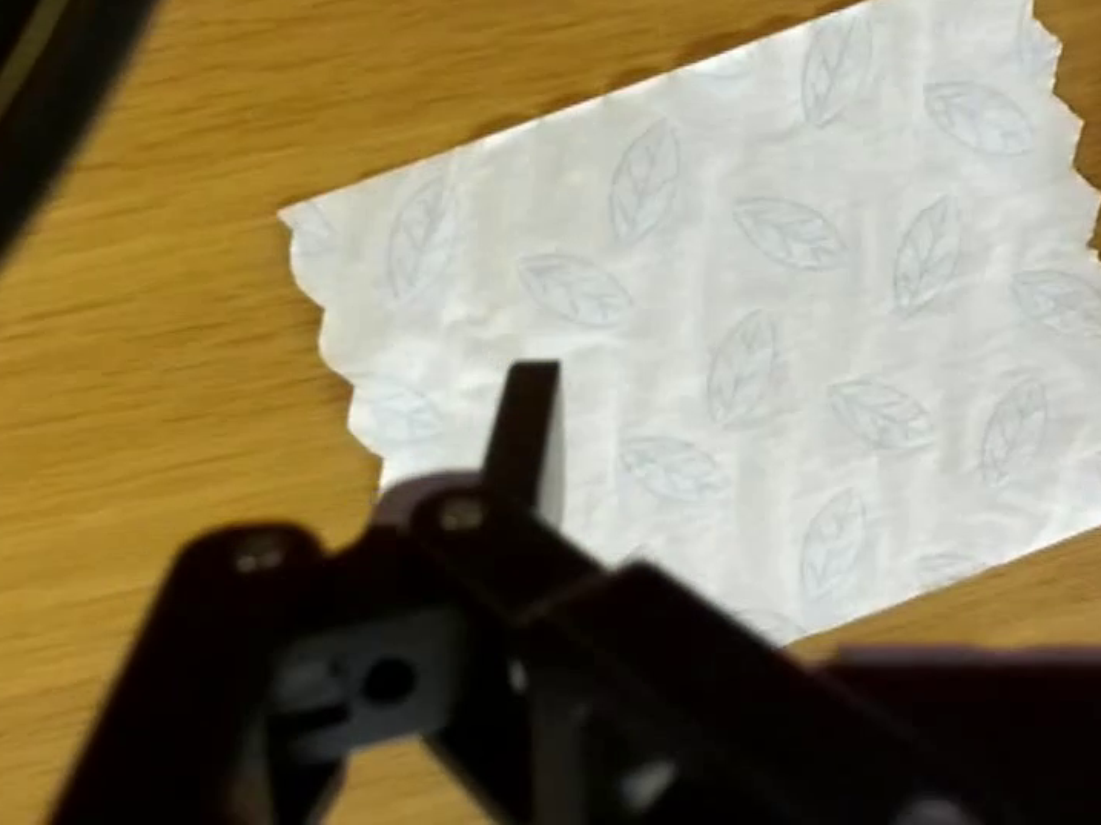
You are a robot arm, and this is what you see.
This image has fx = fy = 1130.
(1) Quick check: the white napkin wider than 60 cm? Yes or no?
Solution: No.
